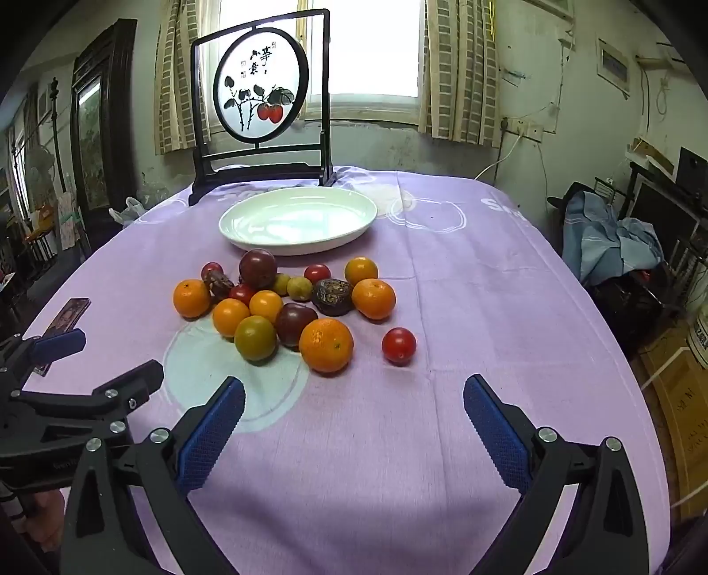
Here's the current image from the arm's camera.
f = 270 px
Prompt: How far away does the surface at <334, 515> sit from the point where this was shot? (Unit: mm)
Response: Around 129 mm.

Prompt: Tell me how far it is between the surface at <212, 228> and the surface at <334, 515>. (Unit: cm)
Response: Roughly 46.5 cm.

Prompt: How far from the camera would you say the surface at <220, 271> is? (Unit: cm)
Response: 27.9 cm.

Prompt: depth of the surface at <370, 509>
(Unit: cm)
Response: 13.2 cm or so.

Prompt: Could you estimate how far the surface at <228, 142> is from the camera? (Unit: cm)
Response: Estimated at 107.7 cm.

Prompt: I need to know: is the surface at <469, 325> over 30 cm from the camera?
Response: no

